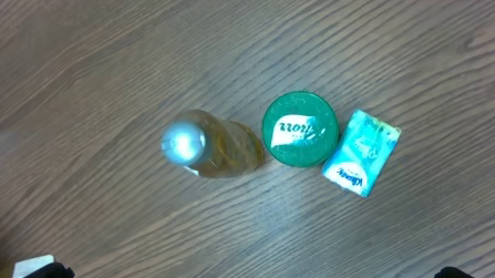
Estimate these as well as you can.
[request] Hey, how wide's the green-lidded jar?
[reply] 6.3 centimetres
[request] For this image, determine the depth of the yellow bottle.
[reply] 24.3 centimetres
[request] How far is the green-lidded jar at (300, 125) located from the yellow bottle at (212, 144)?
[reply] 8.6 centimetres
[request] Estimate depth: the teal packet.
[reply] 34.7 centimetres
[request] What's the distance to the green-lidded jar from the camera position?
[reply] 29.7 centimetres
